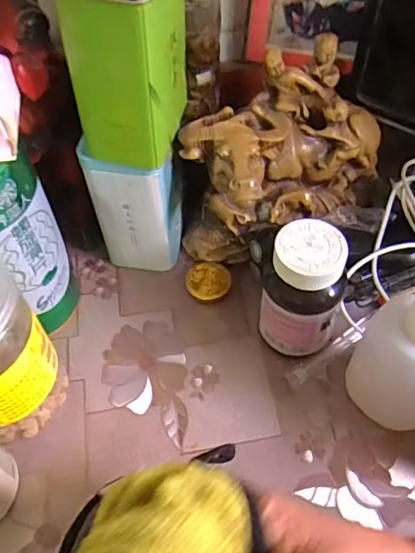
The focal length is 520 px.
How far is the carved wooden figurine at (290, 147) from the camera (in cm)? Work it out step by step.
Endpoints: (336, 35), (193, 258)
True size ≈ 24.2 cm
Size in pixels = √((336 - 193)² + (258 - 35)²) = 265 px
Depth = focal length · true size / size in pixels = 520 · 24.2 / 265 = 47.5 cm
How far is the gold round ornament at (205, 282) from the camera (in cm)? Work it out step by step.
Endpoints: (185, 282), (232, 282)
True size ≈ 4.3 cm
Size in pixels = 232 - 185 = 47 px
Depth = focal length · true size / size in pixels = 520 · 4.3 / 47 = 47.6 cm
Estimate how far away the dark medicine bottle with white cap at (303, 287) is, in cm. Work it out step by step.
Endpoints: (311, 218), (293, 356)
True size ≈ 10.8 cm
Size in pixels = √((311 - 293)² + (356 - 218)²) = 139 px
Depth = focal length · true size / size in pixels = 520 · 10.8 / 139 = 40.4 cm
